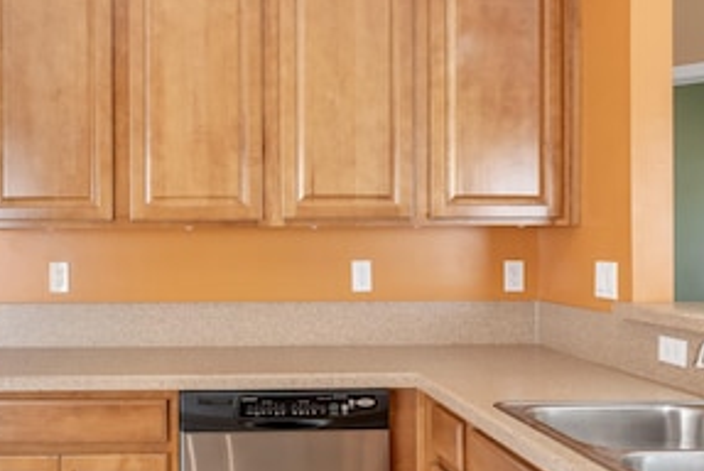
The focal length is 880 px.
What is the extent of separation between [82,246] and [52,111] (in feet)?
1.95

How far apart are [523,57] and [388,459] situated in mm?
1394

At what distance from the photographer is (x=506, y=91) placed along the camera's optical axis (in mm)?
3054

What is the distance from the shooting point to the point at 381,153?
2991 mm

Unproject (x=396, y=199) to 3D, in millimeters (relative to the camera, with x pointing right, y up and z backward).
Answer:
(137, 119, -3004)

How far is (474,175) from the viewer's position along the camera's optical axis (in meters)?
3.04

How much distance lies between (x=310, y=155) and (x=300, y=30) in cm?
42

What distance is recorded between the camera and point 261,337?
3234mm

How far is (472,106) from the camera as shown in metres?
3.04

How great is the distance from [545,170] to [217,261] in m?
1.19

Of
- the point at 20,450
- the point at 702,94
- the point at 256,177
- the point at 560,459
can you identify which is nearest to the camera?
the point at 560,459

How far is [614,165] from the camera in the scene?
2887 mm

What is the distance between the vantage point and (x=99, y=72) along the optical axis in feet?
9.26

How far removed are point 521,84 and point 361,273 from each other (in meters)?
0.87

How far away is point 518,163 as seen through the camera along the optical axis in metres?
3.06

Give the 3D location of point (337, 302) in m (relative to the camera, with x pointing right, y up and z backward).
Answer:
(-0.06, -0.25, -3.31)

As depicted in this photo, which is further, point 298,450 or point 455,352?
point 455,352

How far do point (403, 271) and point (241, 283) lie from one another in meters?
0.61

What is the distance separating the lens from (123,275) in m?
3.20

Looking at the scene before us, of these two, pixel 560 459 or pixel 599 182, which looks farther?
pixel 599 182

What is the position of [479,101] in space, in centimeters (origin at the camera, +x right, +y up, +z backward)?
(41, 44, -304)

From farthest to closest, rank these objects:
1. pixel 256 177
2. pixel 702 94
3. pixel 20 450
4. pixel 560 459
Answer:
pixel 702 94 → pixel 256 177 → pixel 20 450 → pixel 560 459

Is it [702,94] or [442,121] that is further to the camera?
[702,94]
